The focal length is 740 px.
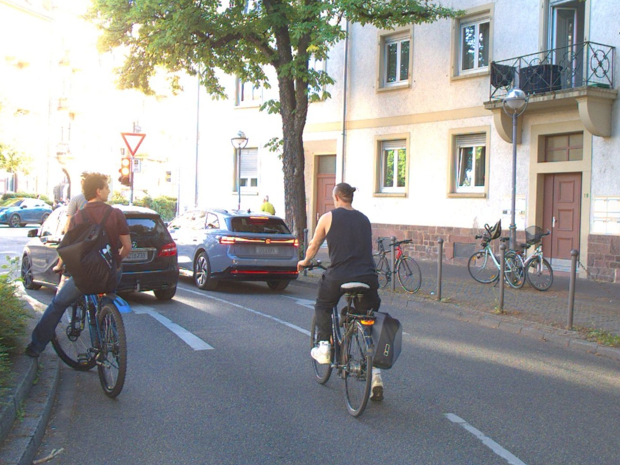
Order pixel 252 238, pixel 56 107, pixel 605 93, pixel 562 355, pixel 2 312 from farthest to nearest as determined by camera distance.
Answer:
1. pixel 56 107
2. pixel 605 93
3. pixel 252 238
4. pixel 562 355
5. pixel 2 312

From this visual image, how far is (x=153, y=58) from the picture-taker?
21736mm

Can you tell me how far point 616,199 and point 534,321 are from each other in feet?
21.3

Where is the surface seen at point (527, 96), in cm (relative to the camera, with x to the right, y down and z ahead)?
(496, -296, 1671)

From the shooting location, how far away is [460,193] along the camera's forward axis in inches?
781

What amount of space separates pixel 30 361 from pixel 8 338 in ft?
1.77

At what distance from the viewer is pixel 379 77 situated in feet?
74.0

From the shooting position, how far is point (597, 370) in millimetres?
7719

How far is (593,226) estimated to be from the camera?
16.4 m

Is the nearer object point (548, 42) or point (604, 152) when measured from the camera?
point (604, 152)

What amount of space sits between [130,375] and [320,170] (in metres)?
19.7

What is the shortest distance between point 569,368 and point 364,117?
52.5ft

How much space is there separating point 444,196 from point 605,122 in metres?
5.53

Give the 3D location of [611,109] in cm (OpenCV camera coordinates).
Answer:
(650, -253, 1579)

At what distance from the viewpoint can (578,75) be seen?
18358mm

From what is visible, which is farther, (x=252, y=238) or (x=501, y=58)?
(x=501, y=58)

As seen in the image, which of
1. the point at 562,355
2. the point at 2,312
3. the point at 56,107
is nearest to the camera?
the point at 2,312

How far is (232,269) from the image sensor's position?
13.8 meters

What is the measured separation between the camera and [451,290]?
14251mm

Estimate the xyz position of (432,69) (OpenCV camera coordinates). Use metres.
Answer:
(3.47, -4.42, 20.86)

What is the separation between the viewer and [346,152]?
23.5m

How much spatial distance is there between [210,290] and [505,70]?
9159 mm

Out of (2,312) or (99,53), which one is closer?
(2,312)
